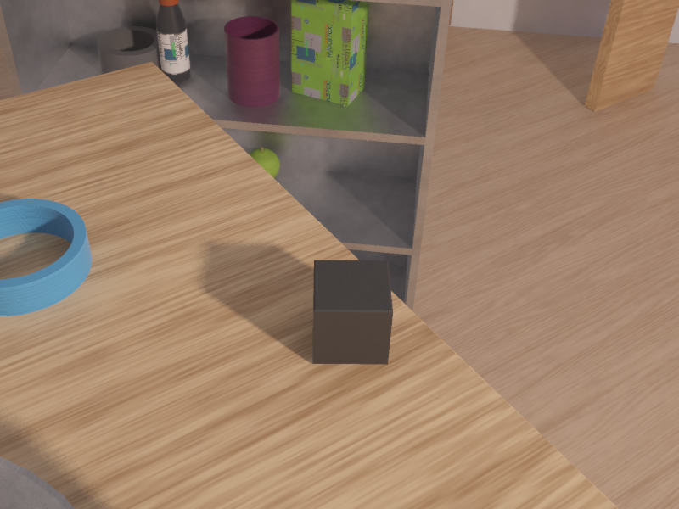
Operator: Relative to the camera, is pixel (246, 67) nearer than the block near (351, 312)?
Robot: No
Operator: Is pixel (27, 151) more remote from the camera than pixel (354, 293)?
Robot: Yes
Operator: From where this photo was taken, how far away is pixel (114, 16) in metres? Roughly is fine. Answer in a sentence.
Robot: The z-distance from the camera to pixel (114, 16) is 1.36 m.
